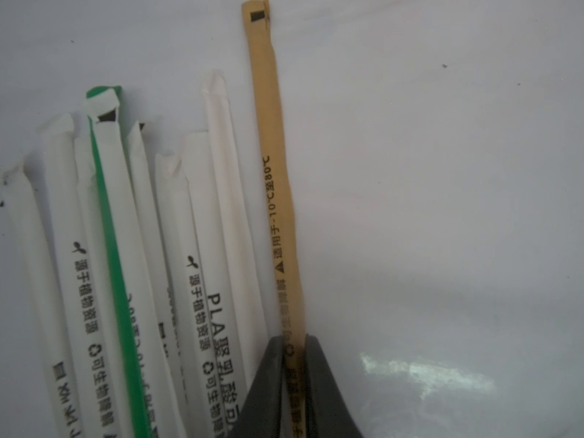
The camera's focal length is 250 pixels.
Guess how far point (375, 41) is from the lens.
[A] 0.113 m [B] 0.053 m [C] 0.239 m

[A]

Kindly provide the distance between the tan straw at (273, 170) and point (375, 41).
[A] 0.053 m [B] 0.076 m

[B]

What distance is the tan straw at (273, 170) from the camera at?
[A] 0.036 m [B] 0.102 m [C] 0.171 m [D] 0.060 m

[B]

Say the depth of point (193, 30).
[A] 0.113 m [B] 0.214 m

[A]

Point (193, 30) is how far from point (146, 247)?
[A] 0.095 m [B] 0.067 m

[A]

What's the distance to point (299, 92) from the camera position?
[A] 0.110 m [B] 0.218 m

[A]

